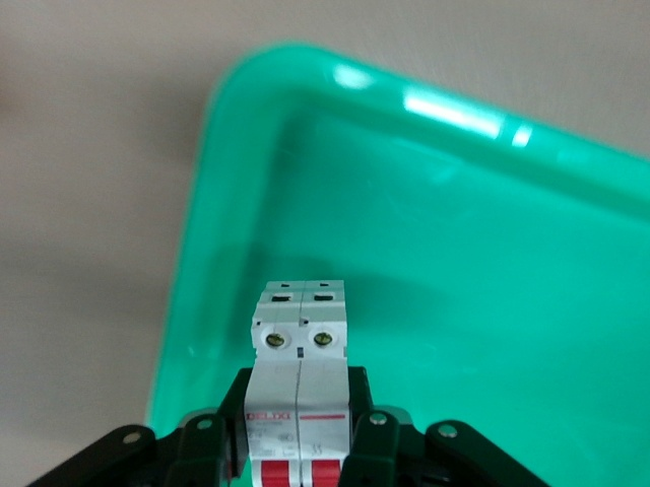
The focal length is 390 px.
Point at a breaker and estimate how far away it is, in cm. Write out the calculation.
Pixel: (297, 406)
Opposite edges: (249, 384), (347, 384)
Size in pixels = 347 − 249 = 98 px
True size ≈ 3.4 cm
Distance = focal length × true size ÷ size in pixels = 390 × 3.4 ÷ 98 = 13.5 cm
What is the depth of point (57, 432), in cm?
25.8
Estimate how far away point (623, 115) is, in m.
0.181
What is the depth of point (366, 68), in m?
0.156
